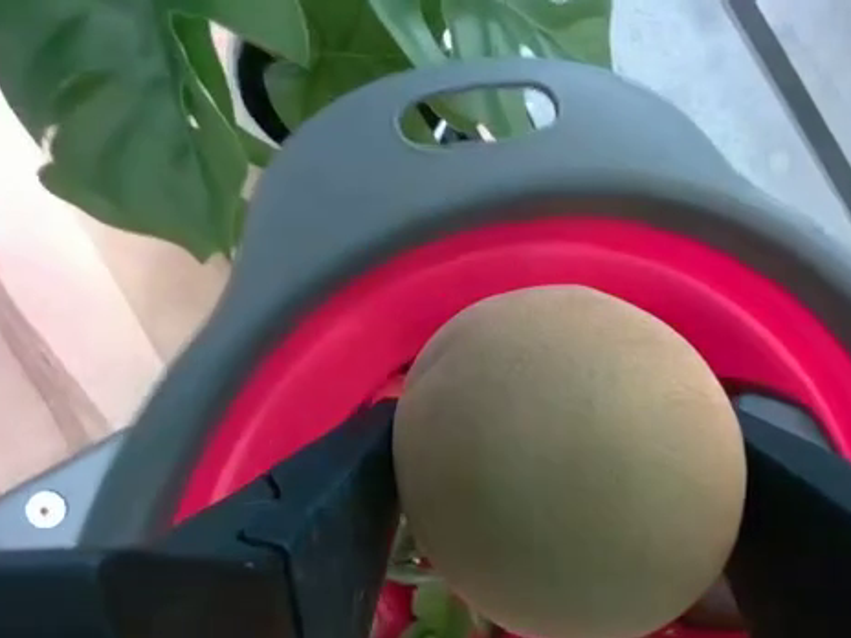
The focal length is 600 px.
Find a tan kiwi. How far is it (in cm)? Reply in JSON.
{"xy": [571, 450], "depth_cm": 7.3}
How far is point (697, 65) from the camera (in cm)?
143.3
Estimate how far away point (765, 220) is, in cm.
13.8
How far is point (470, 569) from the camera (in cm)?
7.7
